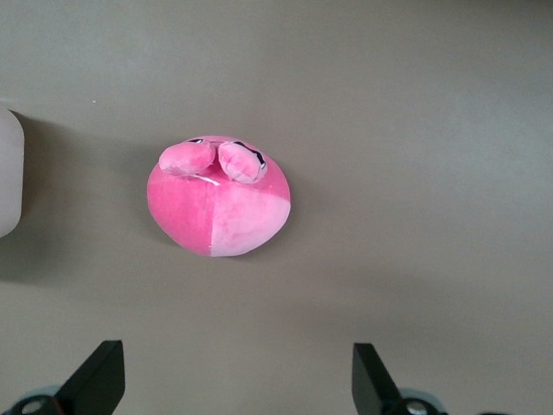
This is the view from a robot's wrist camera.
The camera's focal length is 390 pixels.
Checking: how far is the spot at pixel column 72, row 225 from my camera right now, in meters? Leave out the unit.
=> 0.593
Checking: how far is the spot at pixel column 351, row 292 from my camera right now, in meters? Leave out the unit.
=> 0.625
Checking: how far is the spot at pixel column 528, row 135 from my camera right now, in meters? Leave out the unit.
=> 0.595
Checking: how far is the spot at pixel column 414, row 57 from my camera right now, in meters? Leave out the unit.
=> 0.571
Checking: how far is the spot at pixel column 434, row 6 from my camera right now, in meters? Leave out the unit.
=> 0.561
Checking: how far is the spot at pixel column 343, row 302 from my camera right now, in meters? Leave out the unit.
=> 0.627
